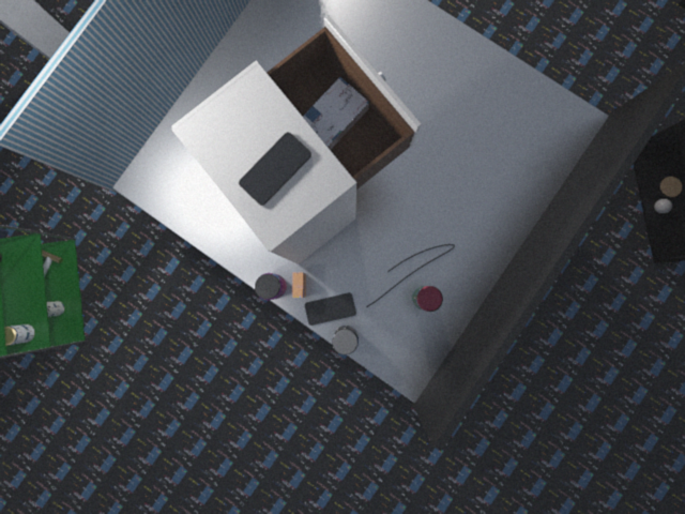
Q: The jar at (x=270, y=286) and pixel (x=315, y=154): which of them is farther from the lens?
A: the jar at (x=270, y=286)
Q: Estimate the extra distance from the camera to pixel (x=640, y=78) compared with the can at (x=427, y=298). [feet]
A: about 3.0 feet
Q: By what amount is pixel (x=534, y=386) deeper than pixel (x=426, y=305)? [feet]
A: about 2.7 feet
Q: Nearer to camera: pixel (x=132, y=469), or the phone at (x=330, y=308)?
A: the phone at (x=330, y=308)
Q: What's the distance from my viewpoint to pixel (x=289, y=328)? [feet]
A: about 6.8 feet
